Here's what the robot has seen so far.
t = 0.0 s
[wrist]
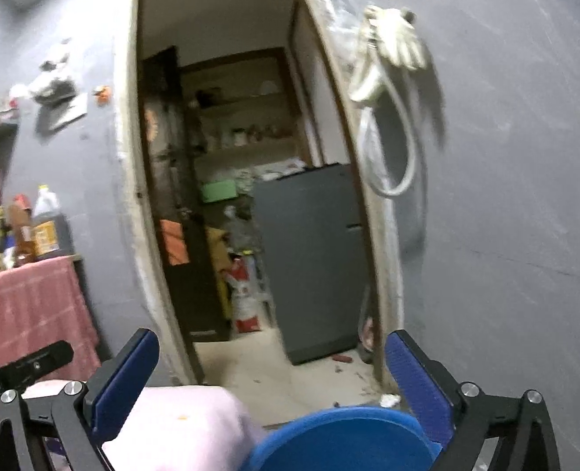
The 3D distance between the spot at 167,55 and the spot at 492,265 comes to 206cm.
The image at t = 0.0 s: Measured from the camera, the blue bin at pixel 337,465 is 34cm away.
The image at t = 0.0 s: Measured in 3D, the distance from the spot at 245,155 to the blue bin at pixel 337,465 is 196cm.
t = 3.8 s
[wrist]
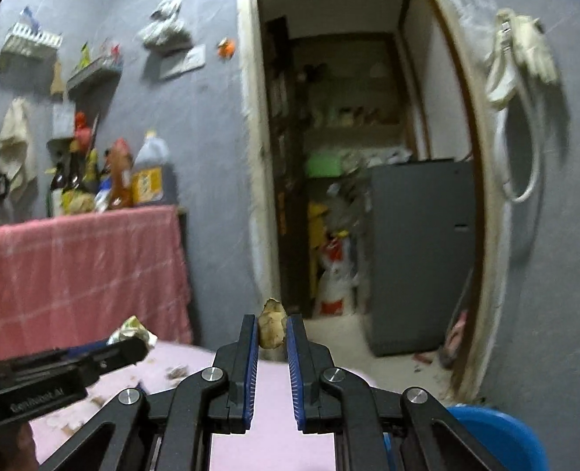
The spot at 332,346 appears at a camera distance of 127cm.
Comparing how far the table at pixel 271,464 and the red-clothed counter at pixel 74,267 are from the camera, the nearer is the table.
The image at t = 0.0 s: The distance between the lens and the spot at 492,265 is 47cm.
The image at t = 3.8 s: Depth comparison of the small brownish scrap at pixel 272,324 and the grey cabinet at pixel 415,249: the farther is the grey cabinet.
